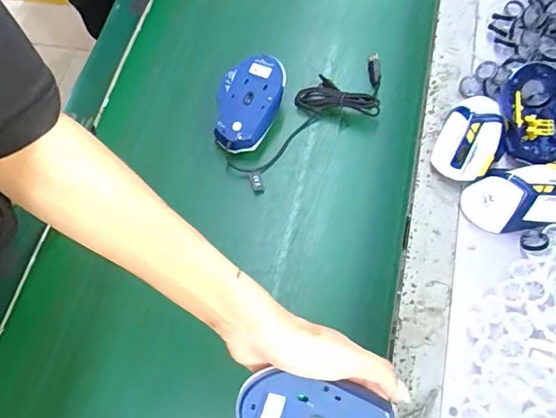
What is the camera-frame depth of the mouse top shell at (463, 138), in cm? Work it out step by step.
Edges: (468, 97), (468, 181)
Physical size across the view ≈ 9.6 cm
Size in pixels = 181 - 97 = 84 px
Focal length ≈ 470 px
Distance from the camera = focal length · physical size / size in pixels = 470 · 9.6 / 84 = 53.7 cm
